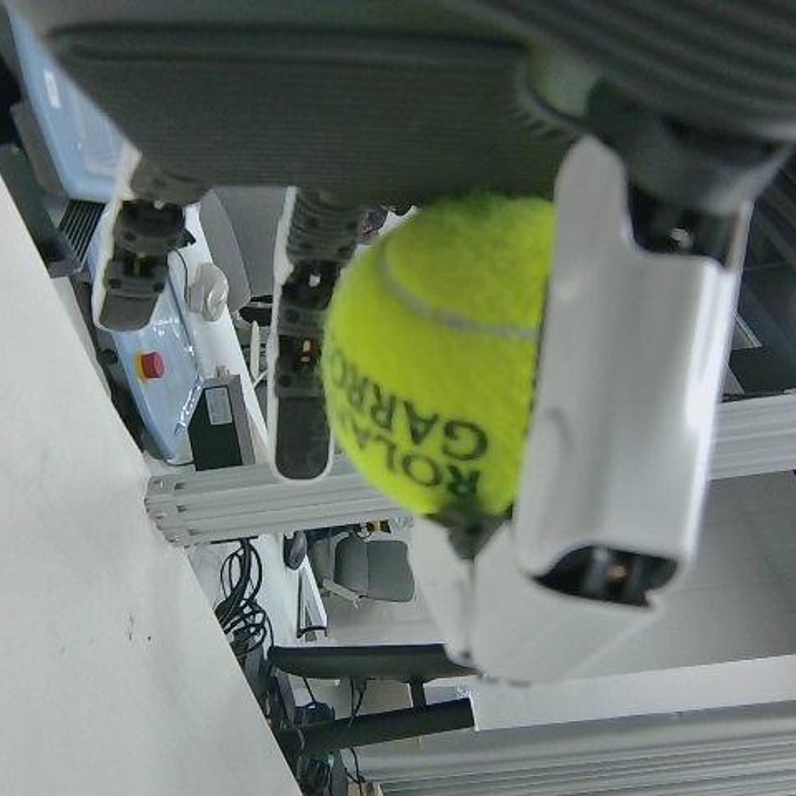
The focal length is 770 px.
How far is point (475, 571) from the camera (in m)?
0.10
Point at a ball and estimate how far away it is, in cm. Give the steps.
Location: (430, 352)
Endpoints: (408, 507), (451, 200)
Span in pixels = √((451 - 408)² + (507 - 200)²) = 310 px
True span ≈ 4.5 cm
Depth = focal length · true span / span in pixels = 770 · 4.5 / 310 = 11.2 cm
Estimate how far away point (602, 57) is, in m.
0.06
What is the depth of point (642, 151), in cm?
7.2
